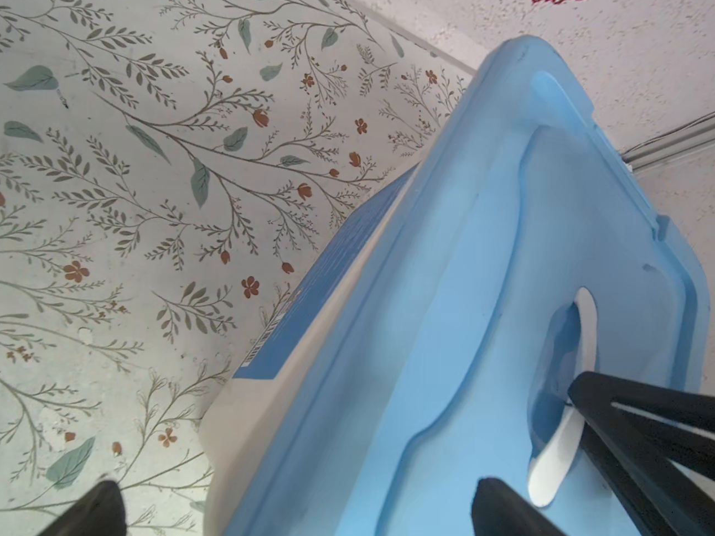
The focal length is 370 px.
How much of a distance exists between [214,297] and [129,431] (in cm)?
10.8

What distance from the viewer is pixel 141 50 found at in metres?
0.294

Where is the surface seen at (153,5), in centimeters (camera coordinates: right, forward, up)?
(-17.5, 30.8, 21.0)

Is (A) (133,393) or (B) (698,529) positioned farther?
(A) (133,393)

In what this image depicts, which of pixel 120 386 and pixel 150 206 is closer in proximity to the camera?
pixel 120 386

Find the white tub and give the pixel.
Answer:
[247,419]

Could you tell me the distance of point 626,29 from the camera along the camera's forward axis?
56.1cm

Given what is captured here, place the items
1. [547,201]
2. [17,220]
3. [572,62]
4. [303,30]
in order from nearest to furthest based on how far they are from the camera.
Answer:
[547,201] → [17,220] → [303,30] → [572,62]

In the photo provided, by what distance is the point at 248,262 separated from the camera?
0.309 meters

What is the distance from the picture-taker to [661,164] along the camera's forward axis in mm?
786

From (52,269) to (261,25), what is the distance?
286mm

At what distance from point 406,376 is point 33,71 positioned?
321 mm

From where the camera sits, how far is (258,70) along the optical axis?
35.5 cm

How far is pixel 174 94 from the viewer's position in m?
0.303

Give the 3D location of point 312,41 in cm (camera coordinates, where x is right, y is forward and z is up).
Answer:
(-5.1, 40.0, 22.2)

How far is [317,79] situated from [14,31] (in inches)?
9.94

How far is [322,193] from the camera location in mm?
369

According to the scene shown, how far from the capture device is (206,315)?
28.1 cm
